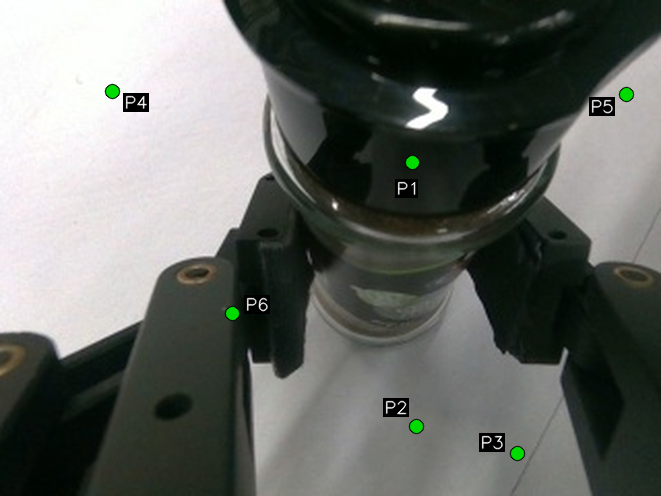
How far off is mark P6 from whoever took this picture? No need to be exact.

5cm.

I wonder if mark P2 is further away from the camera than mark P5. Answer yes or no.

No.

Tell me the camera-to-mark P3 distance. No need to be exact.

11cm.

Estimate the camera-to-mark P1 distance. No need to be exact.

4cm.

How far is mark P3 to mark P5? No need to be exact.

13cm.

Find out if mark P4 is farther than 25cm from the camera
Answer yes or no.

No.

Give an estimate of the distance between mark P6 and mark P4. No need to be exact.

15cm.

